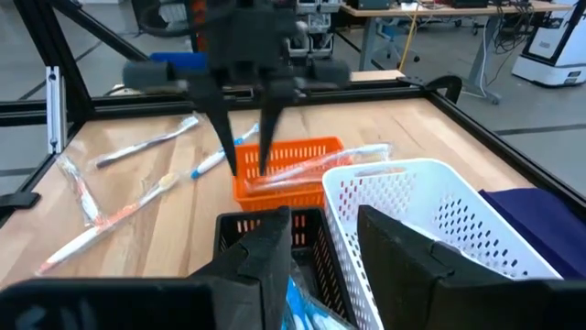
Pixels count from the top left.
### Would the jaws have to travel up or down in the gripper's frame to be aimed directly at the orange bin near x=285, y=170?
down

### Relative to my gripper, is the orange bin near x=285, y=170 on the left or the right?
left

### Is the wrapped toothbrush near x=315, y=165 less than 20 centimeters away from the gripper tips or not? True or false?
false

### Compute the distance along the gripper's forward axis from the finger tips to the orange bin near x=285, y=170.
27.1 centimeters

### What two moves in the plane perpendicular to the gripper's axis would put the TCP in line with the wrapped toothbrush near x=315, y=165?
right 1.5 centimeters, then down 7.2 centimeters

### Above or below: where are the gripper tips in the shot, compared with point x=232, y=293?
above

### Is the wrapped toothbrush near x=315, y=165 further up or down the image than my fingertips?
up

